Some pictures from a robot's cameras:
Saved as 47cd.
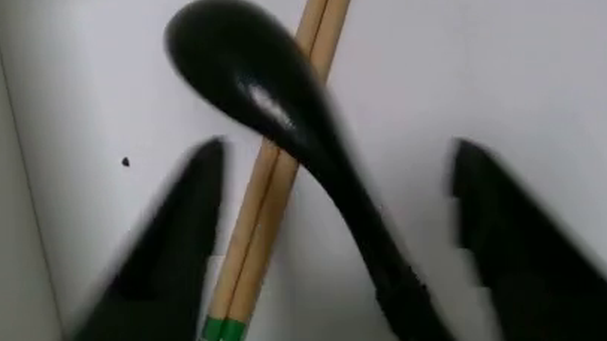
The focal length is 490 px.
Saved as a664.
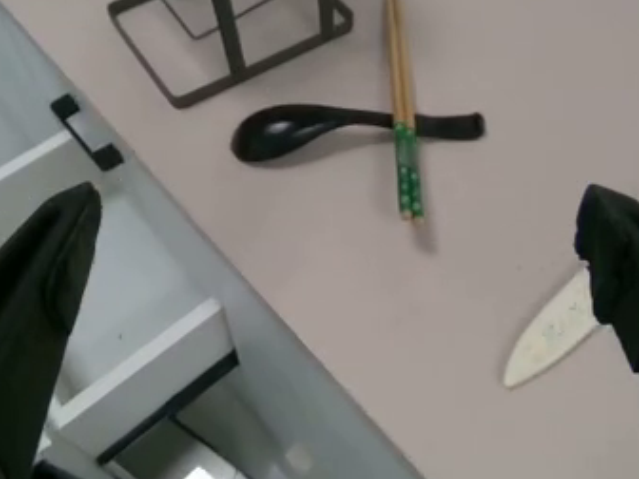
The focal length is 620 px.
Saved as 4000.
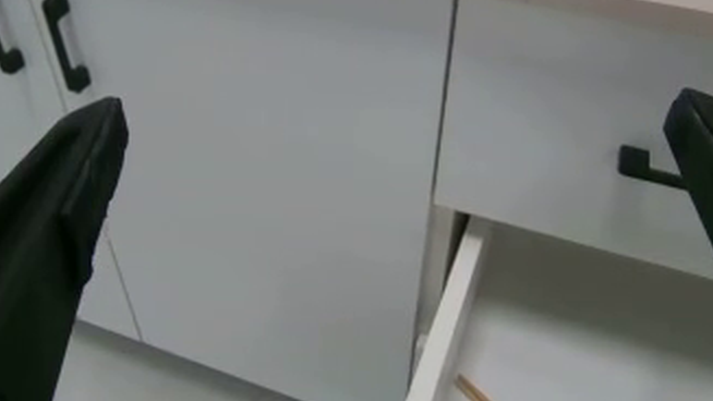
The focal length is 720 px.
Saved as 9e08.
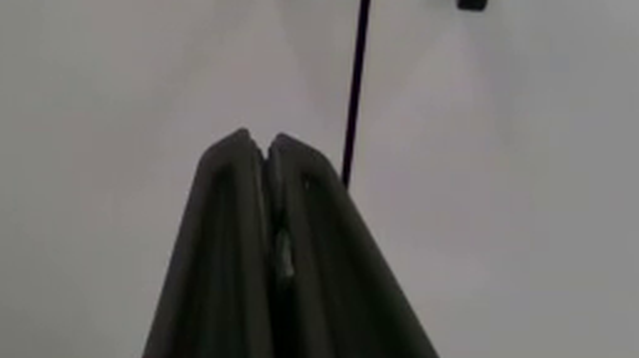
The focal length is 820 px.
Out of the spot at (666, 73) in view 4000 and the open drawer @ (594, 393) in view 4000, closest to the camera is the spot at (666, 73) in view 4000.
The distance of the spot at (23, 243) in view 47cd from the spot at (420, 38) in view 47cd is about fifteen centimetres.
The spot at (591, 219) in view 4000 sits fifty-seven centimetres from the camera.
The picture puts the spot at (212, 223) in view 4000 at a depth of seventy-four centimetres.
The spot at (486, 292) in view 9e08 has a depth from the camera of forty-seven centimetres.
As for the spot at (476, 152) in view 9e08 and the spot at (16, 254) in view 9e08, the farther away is the spot at (16, 254) in view 9e08.
